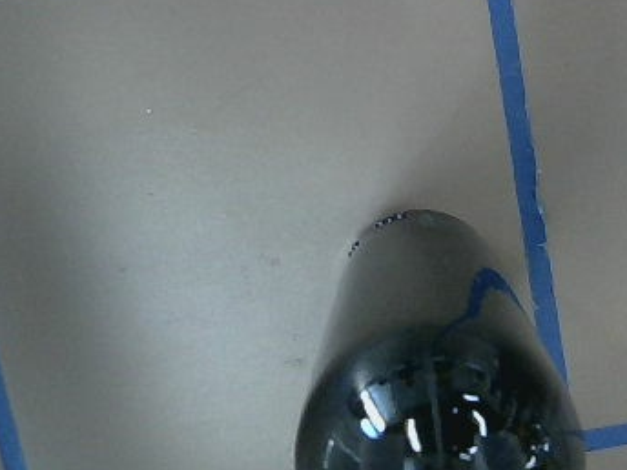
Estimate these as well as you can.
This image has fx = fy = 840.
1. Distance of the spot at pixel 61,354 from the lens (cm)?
37.6 cm
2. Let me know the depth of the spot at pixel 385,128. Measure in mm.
342 mm
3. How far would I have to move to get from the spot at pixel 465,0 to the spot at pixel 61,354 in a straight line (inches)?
8.9 in
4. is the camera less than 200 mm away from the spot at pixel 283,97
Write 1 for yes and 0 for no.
0
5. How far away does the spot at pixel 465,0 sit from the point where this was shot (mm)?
328 mm
